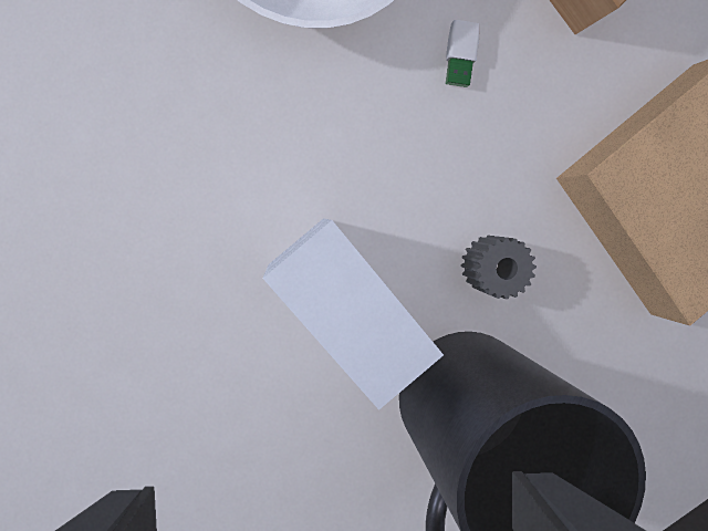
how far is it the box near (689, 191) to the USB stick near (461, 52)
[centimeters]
Approximately 13.5 centimeters.

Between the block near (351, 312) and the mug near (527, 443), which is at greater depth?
The mug is farther.

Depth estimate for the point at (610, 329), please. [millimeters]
271 millimeters from the camera.

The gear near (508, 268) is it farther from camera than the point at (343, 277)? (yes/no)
Yes

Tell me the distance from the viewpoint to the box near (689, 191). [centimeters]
About 23.6 centimeters from the camera.

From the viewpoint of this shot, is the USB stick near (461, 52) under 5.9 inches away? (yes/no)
No

